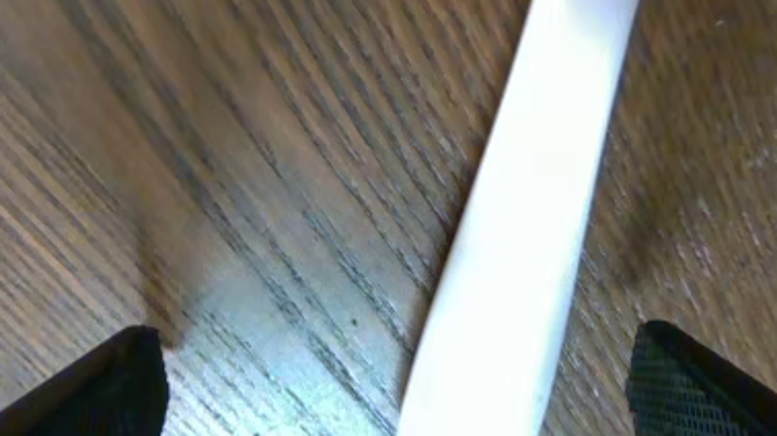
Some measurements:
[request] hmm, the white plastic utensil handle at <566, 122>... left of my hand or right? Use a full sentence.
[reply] Aligning the TCP with the white plastic utensil handle at <566, 122> requires a shift to the right.
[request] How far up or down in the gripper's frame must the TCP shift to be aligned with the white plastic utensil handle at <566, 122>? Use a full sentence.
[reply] For the arm to point straight at the white plastic utensil handle at <566, 122>, its up/down shift in the gripper's frame is 3.2 centimetres up.
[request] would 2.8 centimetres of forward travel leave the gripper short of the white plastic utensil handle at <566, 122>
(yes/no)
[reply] no
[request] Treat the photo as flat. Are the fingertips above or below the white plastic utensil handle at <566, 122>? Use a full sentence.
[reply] In the photo, the fingertips are below the white plastic utensil handle at <566, 122>.
